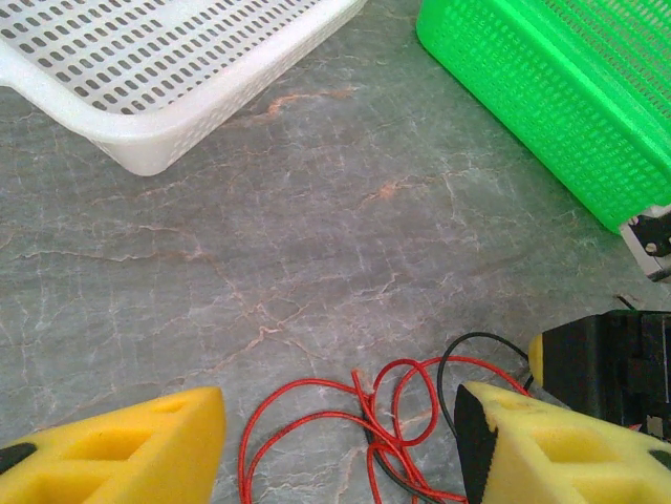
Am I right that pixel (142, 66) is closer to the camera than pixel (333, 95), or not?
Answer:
yes
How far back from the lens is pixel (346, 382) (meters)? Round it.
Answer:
Estimated at 0.27 m.
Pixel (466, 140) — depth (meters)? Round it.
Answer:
Somewhere near 0.39 m.
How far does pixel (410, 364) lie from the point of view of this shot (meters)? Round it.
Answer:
Depth: 0.29 m.
